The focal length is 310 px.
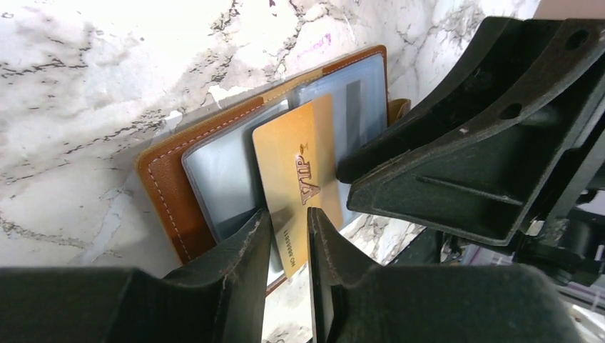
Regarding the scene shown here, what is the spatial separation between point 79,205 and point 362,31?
162 mm

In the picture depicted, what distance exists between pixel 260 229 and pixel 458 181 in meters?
0.098

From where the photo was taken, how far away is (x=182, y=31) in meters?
0.107

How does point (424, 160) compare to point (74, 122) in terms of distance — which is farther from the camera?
point (424, 160)

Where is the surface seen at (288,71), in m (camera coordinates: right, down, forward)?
(-0.008, -0.049, 0.145)

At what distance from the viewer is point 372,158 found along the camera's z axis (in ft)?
0.575

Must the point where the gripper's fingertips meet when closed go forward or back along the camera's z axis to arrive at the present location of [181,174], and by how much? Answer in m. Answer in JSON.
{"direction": "back", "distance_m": 0.036}

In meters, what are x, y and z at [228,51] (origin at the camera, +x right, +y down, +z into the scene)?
(-0.030, -0.048, 0.121)

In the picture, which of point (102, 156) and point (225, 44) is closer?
point (102, 156)

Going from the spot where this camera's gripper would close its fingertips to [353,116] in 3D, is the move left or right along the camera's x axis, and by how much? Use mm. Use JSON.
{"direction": "right", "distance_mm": 34}

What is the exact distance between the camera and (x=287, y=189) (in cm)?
14.9

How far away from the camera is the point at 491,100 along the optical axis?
0.165 meters

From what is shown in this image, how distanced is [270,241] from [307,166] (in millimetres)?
41

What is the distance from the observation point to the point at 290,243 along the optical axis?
0.160 m

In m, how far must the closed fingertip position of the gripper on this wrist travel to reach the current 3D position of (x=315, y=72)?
0.071

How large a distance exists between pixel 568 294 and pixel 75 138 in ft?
2.709

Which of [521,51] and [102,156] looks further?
[521,51]

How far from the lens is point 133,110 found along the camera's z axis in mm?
101

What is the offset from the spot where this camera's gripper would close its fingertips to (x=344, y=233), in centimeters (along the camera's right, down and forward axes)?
(3.4, 2.2, 6.7)

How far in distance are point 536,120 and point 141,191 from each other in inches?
6.29

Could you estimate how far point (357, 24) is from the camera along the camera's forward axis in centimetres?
17.4

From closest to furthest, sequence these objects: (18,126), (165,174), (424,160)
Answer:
(18,126) → (165,174) → (424,160)

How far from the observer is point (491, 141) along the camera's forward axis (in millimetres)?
140

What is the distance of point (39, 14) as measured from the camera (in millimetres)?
80

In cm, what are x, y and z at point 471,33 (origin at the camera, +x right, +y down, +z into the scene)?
(16.4, -13.9, 30.2)

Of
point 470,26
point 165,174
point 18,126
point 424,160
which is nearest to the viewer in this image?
point 18,126

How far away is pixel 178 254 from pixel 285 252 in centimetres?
5.7
